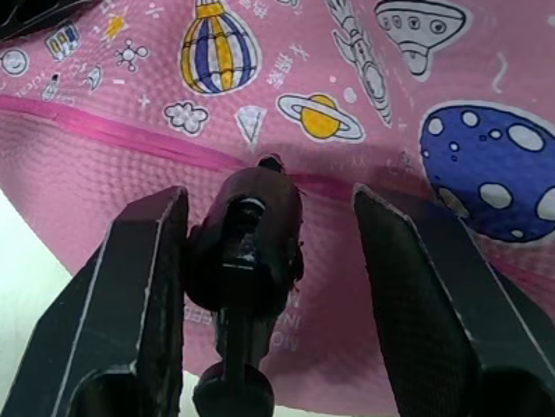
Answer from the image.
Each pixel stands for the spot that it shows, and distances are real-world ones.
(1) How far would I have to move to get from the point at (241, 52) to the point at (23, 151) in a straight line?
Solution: 6.3 cm
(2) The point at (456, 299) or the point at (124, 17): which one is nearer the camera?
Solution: The point at (456, 299)
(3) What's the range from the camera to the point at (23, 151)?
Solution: 13.3 cm
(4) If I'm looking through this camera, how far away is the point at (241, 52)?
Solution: 11.6 cm
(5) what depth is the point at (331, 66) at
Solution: 10.7 cm
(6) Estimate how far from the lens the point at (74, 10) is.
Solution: 11.5 cm
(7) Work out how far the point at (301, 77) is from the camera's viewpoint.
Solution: 11.2 cm
